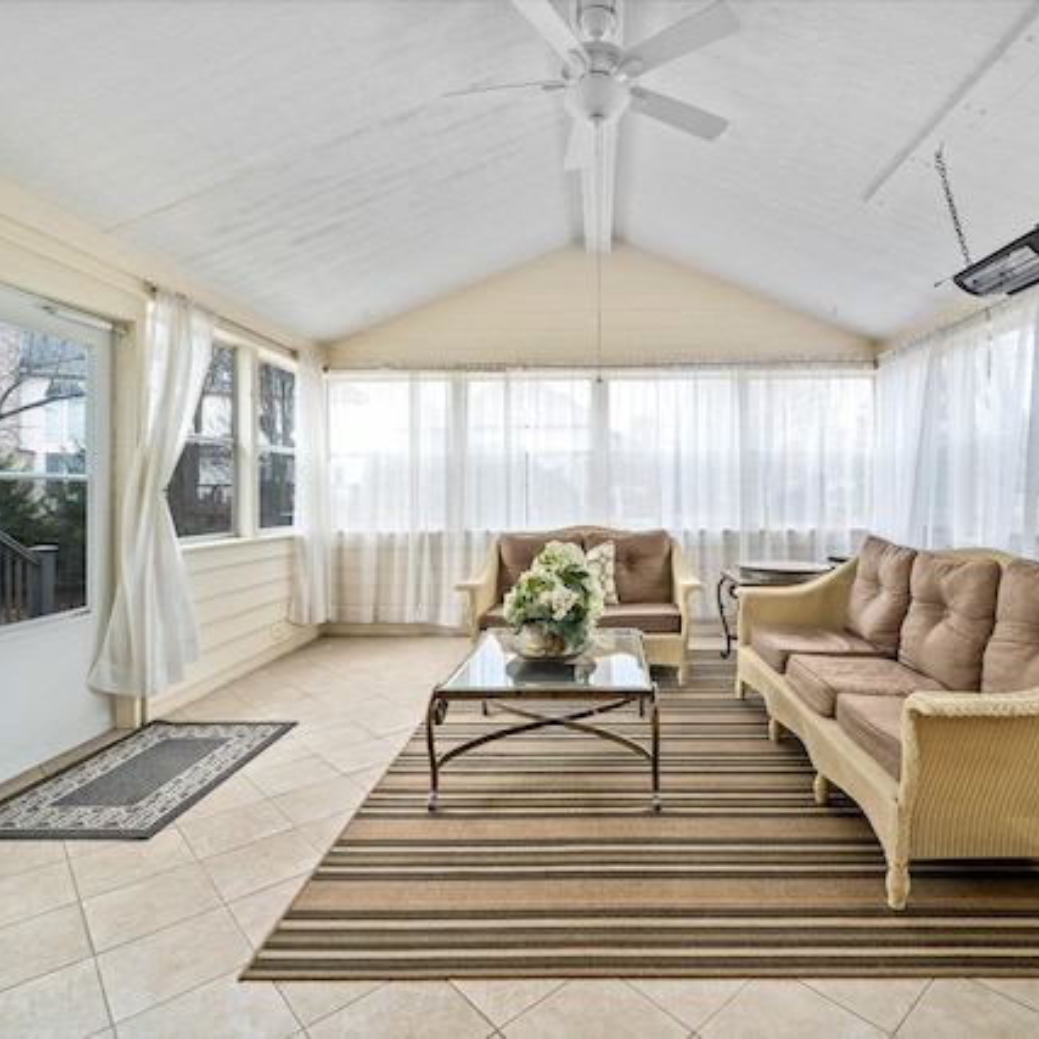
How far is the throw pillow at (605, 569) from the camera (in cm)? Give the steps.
Endpoints: (602, 541), (606, 606)
Physical size ≈ 31.2 cm
Size in pixels = √((606 - 602)² + (606 - 541)²) = 65 px
Focal length ≈ 620 px
Distance = focal length × physical size / size in pixels = 620 × 31.2 / 65 = 297.6 cm
